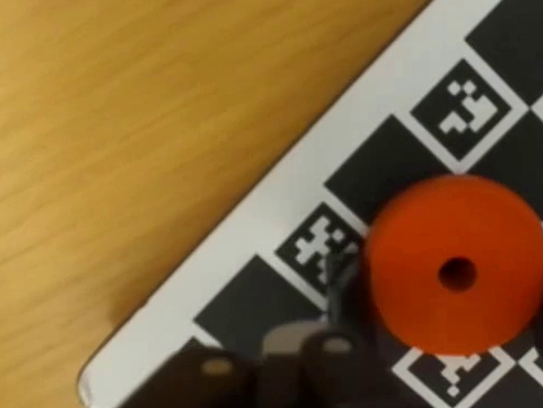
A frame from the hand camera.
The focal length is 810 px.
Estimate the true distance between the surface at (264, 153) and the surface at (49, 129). 4.7 cm
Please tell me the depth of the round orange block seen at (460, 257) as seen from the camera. 15.9 cm
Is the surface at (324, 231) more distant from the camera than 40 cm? no
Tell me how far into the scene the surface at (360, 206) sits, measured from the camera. 16.5 cm
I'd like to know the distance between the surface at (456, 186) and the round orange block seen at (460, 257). 1.4 cm
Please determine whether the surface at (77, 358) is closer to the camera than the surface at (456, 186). no
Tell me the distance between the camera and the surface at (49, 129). 17.7 cm
